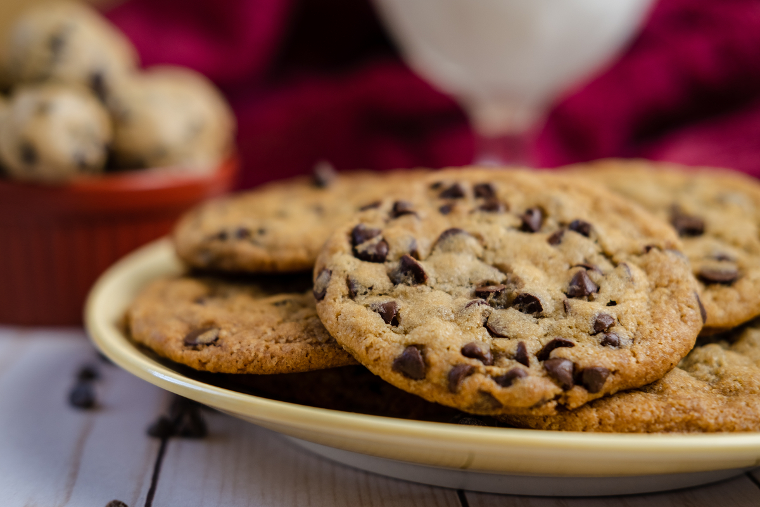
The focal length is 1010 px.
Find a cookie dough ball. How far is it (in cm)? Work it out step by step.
Pixel: (171, 121)
Edges: (113, 116), (233, 125)
Apparent size = √((233 − 113)² + (125 − 116)²) = 120 px
True size ≈ 3.7 cm
Depth = focal length × true size ÷ apparent size = 1010 × 3.7 ÷ 120 = 31.1 cm
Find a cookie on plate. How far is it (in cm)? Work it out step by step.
Pixel: (508, 291)
Edges: (316, 282), (696, 303)
Apparent size = √((696 − 316)² + (303 − 282)²) = 381 px
True size ≈ 8.1 cm
Depth = focal length × true size ÷ apparent size = 1010 × 8.1 ÷ 381 = 21.5 cm
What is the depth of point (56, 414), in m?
0.250
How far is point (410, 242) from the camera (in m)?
0.225
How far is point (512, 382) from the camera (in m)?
0.196
